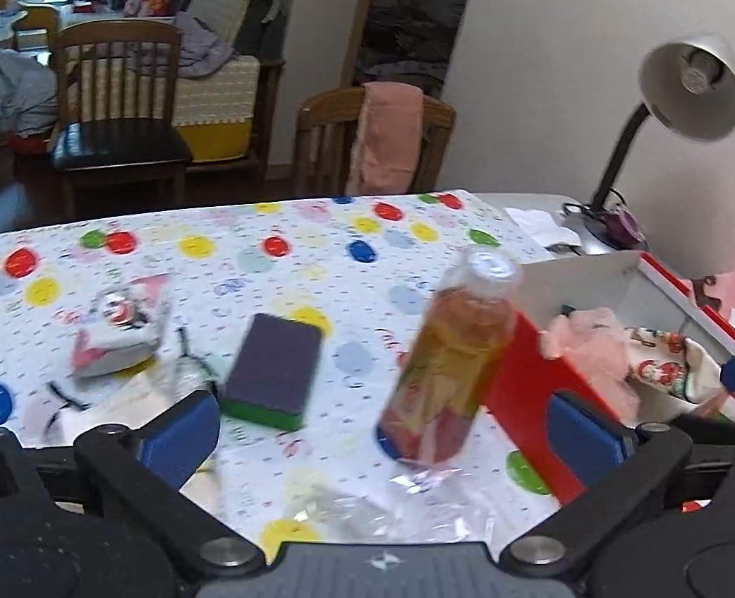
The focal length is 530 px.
Query: Who's closer to the camera, the desk lamp at (671,116) or the small printed pouch at (117,335)?
Result: Going with the small printed pouch.
Query: Can you measure the orange drink bottle at (449,363) to the desk lamp at (671,116)?
Result: Approximately 0.467 meters.
Query: I want to know how far the surface at (317,496) is from the camera.
Result: Depth: 0.367 meters.
Query: From the camera, how far is the orange drink bottle at (449,363)?
Result: It's 0.345 meters away.
Query: Can you tell how far the surface at (673,148) is from the camera?
Result: Somewhere near 0.797 meters.
Query: Estimate the distance between the camera and the purple-and-green sponge at (271,371).
Result: Roughly 0.424 meters.
